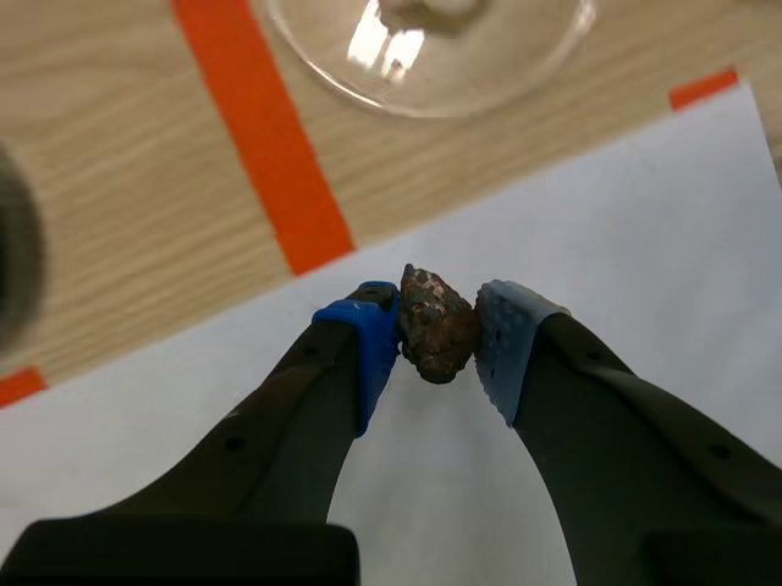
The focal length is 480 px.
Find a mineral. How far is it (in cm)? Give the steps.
Position in the image: (436, 326)
Edge pixels: (400, 295), (466, 361)
Size in pixels = sqrt((466 - 400)^2 + (361 - 295)^2) = 93 px
True size ≈ 2.7 cm
Distance = focal length * true size / size in pixels = 480 * 2.7 / 93 = 13.9 cm
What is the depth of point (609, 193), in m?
0.135
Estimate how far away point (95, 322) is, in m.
0.139
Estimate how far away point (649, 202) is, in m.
0.135
